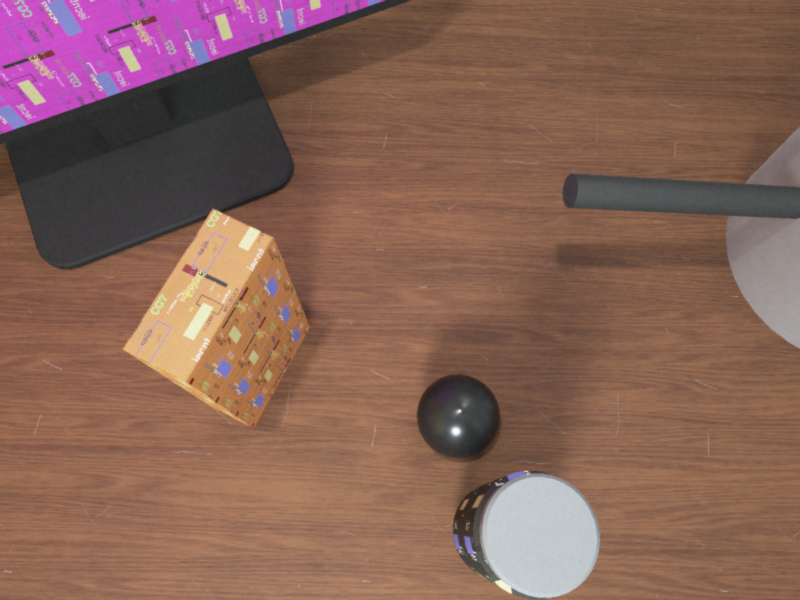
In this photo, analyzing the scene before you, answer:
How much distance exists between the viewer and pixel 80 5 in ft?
1.406

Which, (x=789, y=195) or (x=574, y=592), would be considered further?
(x=574, y=592)

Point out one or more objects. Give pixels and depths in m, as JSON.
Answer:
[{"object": "monitor", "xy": [142, 138], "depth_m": 0.582}, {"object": "box", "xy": [224, 320], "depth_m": 0.356}]

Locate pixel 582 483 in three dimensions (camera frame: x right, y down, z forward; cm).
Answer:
(13.7, 13.8, 50.8)

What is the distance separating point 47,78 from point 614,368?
46.8cm

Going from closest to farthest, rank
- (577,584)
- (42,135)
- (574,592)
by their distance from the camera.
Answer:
(577,584) → (574,592) → (42,135)

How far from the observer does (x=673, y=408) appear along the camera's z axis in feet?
1.727

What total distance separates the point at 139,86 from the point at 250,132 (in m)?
0.100

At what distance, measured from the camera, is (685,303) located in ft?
1.816

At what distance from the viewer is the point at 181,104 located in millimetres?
593

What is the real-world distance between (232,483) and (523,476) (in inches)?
9.46

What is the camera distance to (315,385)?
527 mm

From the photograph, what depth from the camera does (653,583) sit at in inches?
19.16

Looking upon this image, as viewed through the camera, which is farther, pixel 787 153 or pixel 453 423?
pixel 787 153

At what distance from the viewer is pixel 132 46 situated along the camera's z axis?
1.560 feet

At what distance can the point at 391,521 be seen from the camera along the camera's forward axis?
49.7 centimetres

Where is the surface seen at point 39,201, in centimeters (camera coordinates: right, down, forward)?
(-29.9, -8.2, 56.2)

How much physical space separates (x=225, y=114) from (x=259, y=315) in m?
0.259
